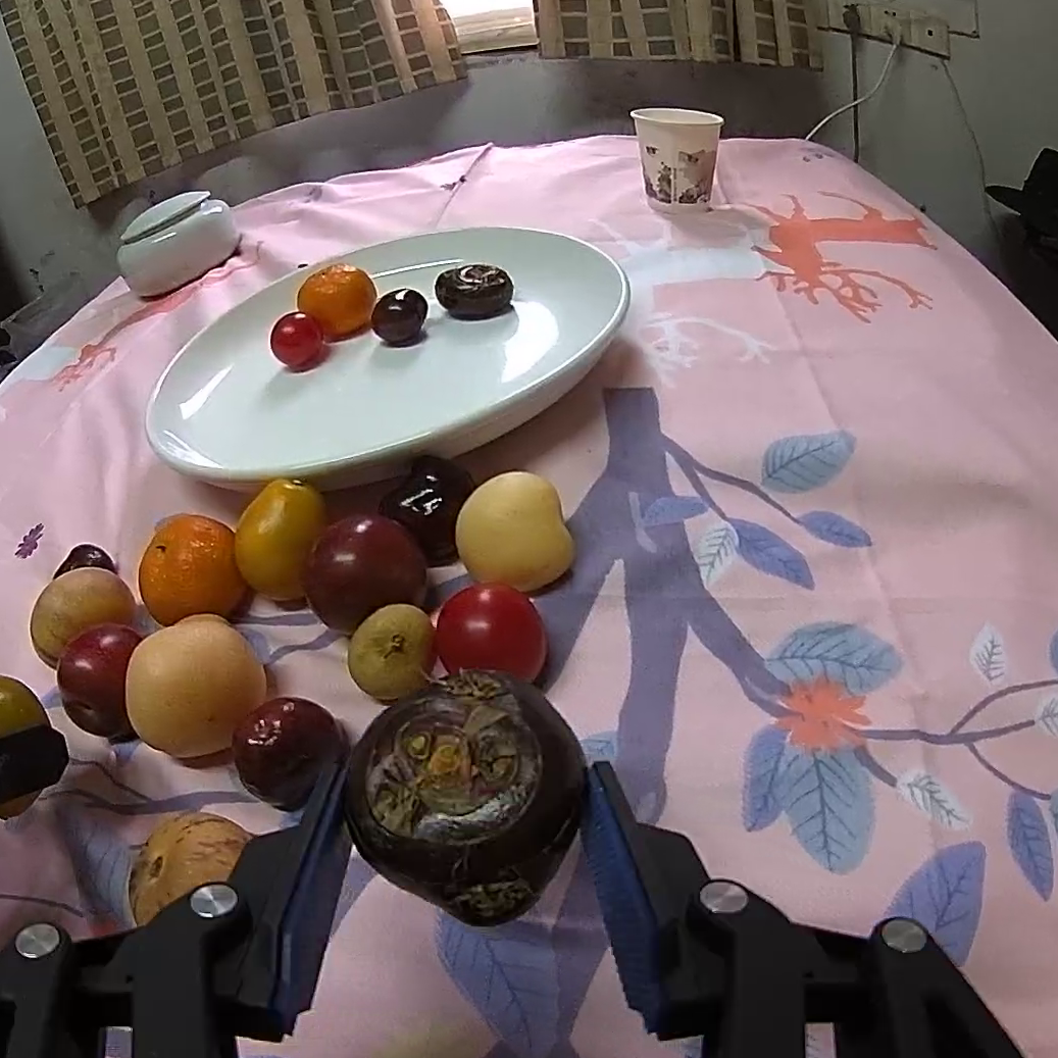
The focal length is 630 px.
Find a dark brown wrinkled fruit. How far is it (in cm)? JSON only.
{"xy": [465, 776], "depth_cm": 10.5}
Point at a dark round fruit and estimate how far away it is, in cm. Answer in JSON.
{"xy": [284, 745], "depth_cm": 16.4}
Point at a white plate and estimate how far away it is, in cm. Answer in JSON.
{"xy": [227, 417], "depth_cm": 30.9}
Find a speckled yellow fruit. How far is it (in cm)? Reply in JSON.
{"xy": [193, 850], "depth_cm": 13.7}
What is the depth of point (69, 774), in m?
0.20
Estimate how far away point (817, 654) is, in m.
0.17
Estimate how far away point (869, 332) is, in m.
0.25
